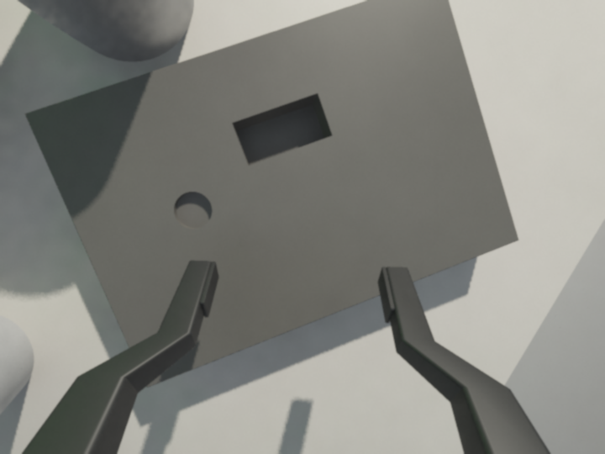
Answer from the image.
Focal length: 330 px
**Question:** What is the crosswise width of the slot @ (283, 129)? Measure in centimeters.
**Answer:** 2.1

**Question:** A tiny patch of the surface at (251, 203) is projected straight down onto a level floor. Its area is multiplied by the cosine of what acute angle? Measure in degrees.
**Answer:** 0

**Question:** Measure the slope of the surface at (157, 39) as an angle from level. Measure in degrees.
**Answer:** 84

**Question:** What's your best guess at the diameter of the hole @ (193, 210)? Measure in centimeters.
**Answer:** 1.7

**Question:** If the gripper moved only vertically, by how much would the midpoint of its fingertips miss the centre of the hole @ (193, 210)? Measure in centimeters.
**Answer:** 5.1

